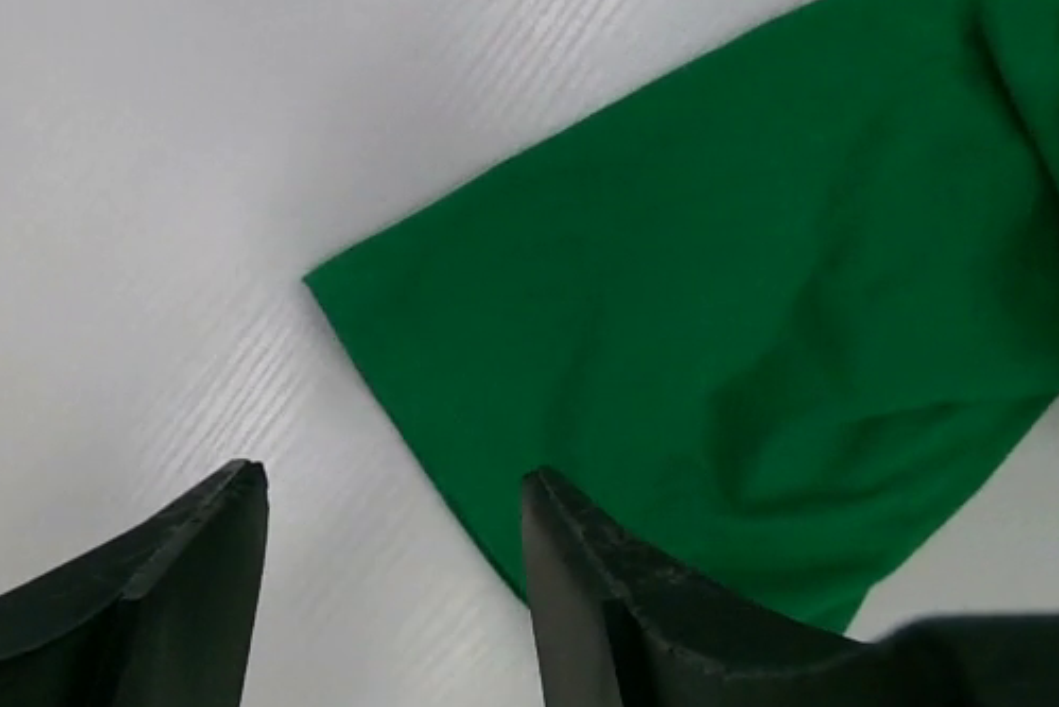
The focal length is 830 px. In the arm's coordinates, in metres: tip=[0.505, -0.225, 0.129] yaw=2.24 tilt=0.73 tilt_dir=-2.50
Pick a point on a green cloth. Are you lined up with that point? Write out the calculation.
Green cloth: pixel (775, 302)
Where the gripper would land if it went straight down: (400, 387)
Gap right in the picture ≈ 0.109 m
Gap up in the picture ≈ 0.023 m
Picture right, in the arm's axes = (cos(yaw), sin(yaw)) = (cos(2.24), sin(2.24)) = (-0.620, 0.784)
Picture up, in the arm's axes = (-sin(yaw), cos(yaw)) = (-0.784, -0.620)
Move = gap right × picture right + gap up × picture up = 0.109 × (-0.620, 0.784) + 0.023 × (-0.784, -0.620) = (-0.086, 0.071) m
Goal = tip + move = (0.505, -0.225) + (-0.086, 0.071) = (0.419, -0.154) m
Length of the move = √((-0.086)² + 0.071²) = 0.112 m
Lined up (within 0.02 m)? 0.112 ≥ 0.02, so no
